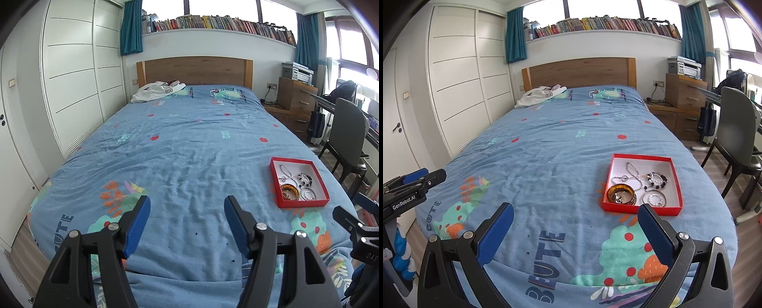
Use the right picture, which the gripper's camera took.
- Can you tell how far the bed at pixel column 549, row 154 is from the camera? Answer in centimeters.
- 57.6 centimeters
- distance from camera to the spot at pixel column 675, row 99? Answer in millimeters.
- 1380 millimeters
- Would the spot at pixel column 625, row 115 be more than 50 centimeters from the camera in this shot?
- yes
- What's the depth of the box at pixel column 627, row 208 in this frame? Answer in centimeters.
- 31.7 centimeters
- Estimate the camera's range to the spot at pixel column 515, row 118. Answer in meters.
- 1.159 meters
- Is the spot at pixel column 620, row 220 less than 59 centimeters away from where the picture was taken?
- yes
